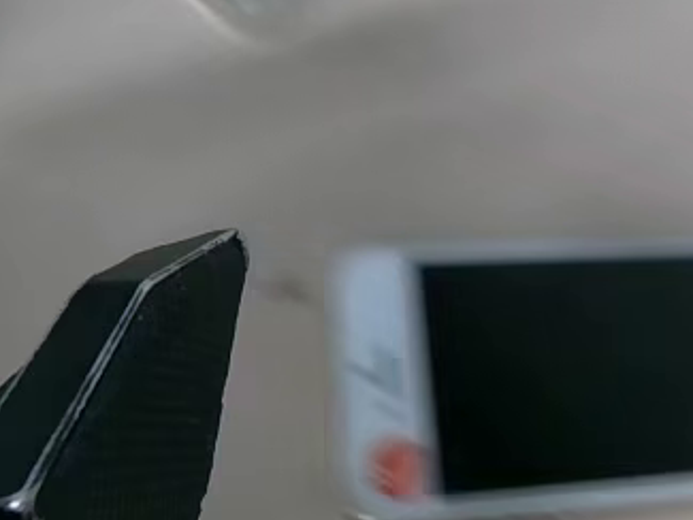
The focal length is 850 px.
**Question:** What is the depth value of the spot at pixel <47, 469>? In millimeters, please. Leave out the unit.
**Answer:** 63

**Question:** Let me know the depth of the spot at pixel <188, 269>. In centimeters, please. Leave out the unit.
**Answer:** 9

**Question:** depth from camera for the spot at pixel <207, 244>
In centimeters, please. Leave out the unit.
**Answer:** 10

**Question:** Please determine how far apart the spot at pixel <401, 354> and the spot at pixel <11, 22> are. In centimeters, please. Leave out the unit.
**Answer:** 13

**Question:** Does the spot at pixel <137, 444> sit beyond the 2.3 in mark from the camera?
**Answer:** yes

